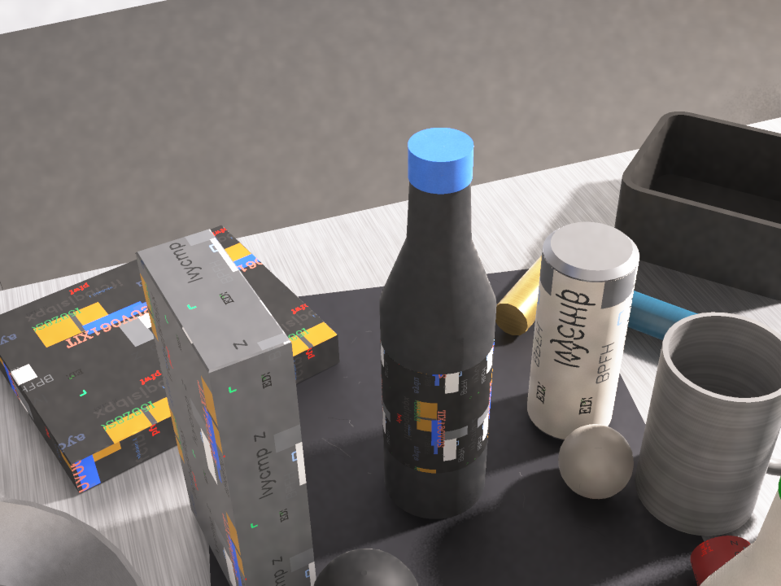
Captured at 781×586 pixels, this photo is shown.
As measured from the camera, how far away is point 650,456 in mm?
572

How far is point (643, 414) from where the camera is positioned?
65.0cm

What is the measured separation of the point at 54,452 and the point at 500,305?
304mm

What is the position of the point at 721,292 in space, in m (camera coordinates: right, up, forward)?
(0.241, 0.000, 0.743)

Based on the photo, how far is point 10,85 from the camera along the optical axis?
9.422 feet

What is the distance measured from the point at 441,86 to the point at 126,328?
2.252 metres

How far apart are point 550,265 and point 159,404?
9.92 inches

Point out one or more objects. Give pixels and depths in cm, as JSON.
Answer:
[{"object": "ball", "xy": [595, 461], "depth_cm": 57.0}, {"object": "bottle", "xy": [437, 338], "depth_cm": 50.0}]

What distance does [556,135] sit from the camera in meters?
2.617

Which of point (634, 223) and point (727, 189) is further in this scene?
point (727, 189)

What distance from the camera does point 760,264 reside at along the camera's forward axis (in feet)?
2.381

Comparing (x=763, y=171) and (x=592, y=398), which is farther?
(x=763, y=171)

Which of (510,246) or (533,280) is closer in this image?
(533,280)

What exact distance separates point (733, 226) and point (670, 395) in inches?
9.09

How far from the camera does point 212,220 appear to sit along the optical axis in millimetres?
2347

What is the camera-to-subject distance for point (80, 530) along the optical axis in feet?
1.749

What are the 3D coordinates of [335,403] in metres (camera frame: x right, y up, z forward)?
(-0.036, -0.071, 0.661)

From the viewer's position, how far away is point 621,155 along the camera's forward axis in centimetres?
89.1
